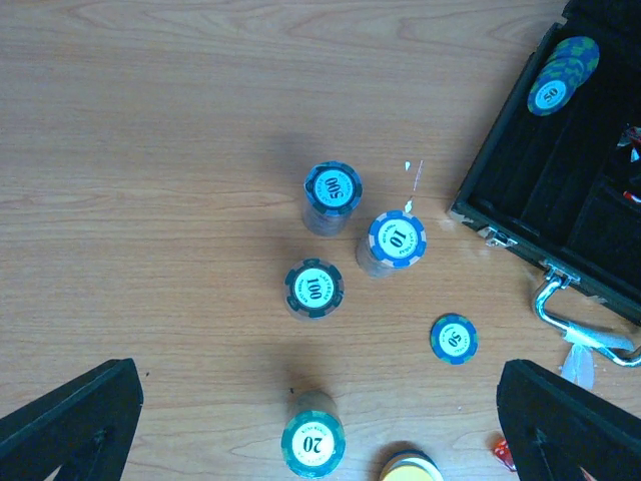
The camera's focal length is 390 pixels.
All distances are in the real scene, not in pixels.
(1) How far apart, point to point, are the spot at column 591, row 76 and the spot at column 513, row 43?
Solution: 7.8 cm.
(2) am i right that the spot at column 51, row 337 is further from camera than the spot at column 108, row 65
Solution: Nope.
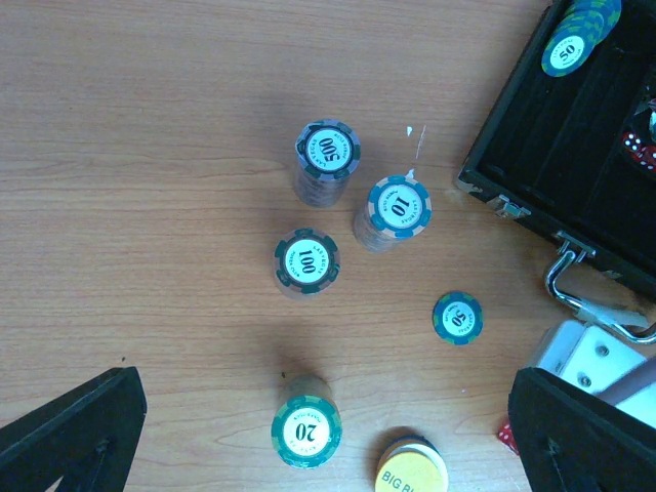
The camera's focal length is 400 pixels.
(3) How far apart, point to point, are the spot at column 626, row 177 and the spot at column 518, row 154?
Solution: 9.8 cm.
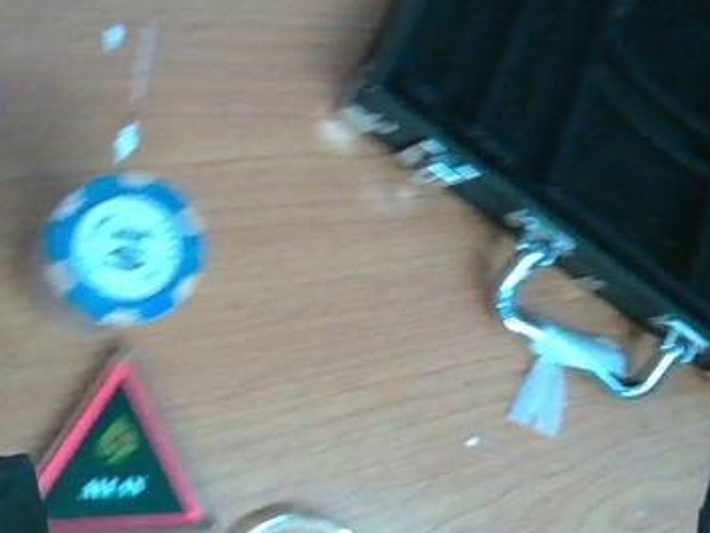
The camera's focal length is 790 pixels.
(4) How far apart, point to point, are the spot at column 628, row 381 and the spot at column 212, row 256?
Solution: 20.7 cm.
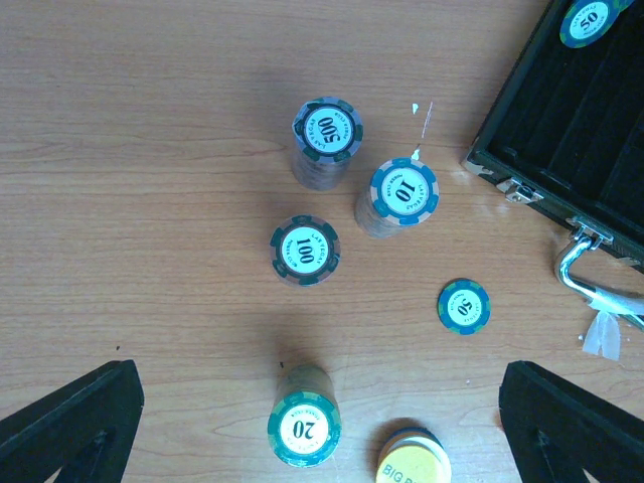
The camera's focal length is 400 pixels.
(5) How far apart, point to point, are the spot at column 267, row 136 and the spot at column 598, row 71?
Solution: 26.0 cm.
